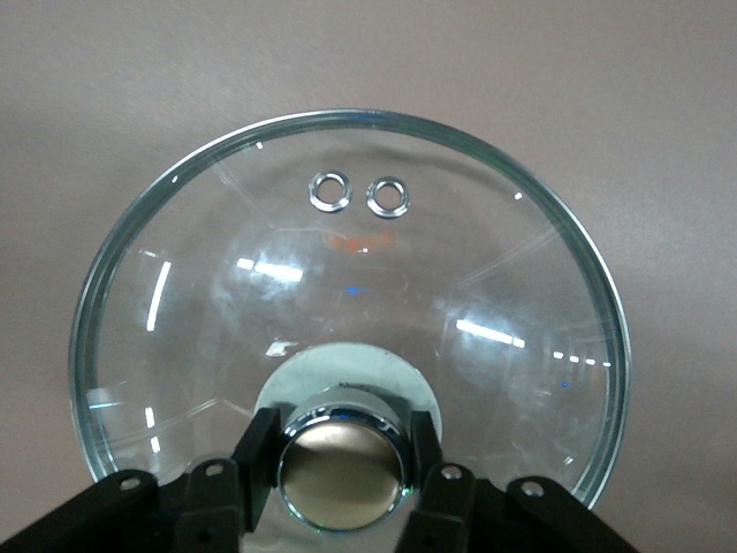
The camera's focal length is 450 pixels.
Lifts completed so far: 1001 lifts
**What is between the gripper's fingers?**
The lid's round knob.

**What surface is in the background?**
It is a plain, smooth, brownish-grey surface.

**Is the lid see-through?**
Yes, the lid is see-through.

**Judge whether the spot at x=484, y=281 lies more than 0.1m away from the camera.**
yes

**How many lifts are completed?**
1001 lifts

